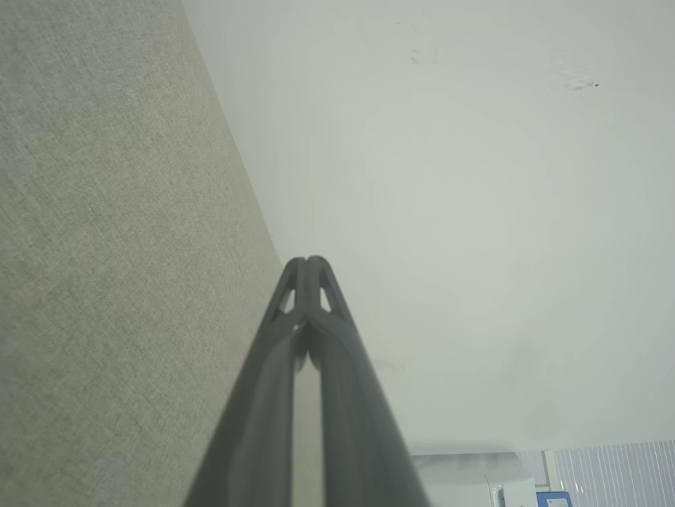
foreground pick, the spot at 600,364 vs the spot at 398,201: The spot at 398,201
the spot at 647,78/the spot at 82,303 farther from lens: The spot at 647,78
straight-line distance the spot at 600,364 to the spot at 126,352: 1100 mm
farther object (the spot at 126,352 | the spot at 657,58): The spot at 657,58
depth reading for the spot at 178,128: 262 mm
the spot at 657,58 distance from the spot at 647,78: 29 mm
